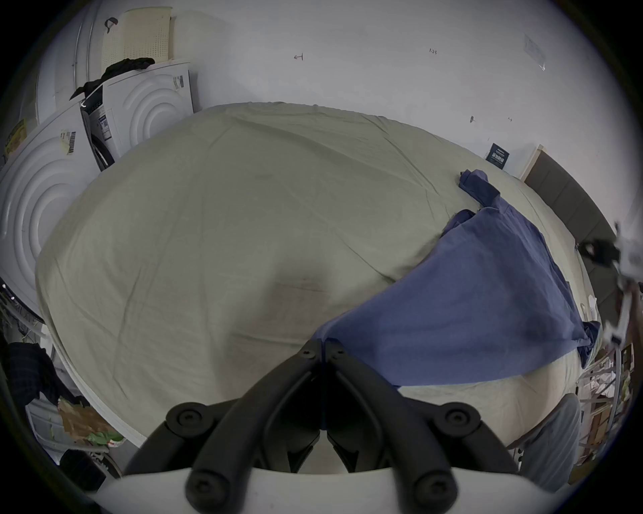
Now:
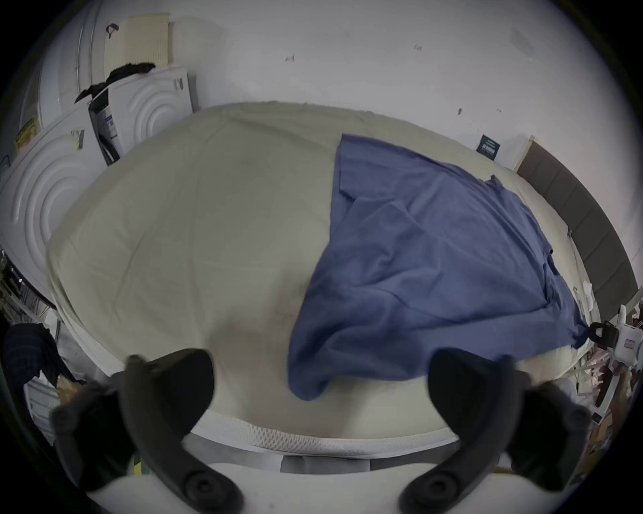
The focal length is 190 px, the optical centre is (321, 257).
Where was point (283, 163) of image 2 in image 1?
[309, 181]
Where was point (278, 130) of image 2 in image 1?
[293, 136]
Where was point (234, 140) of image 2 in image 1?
[244, 147]
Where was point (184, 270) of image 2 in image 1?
[201, 339]
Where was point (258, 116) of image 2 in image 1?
[266, 118]
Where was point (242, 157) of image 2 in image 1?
[256, 169]
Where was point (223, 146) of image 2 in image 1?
[231, 153]
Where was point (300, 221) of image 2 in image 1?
[347, 267]
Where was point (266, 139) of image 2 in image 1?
[282, 146]
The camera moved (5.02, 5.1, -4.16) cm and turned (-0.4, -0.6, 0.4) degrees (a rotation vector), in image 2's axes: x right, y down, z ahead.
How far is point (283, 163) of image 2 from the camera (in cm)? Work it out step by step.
Match in image 1: (309, 181)
Lens distortion: too large to triangulate
Estimated depth ≈ 29.7 cm
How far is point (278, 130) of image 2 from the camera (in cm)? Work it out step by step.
Match in image 1: (293, 136)
Lens distortion: too large to triangulate
Estimated depth ≈ 40.6 cm
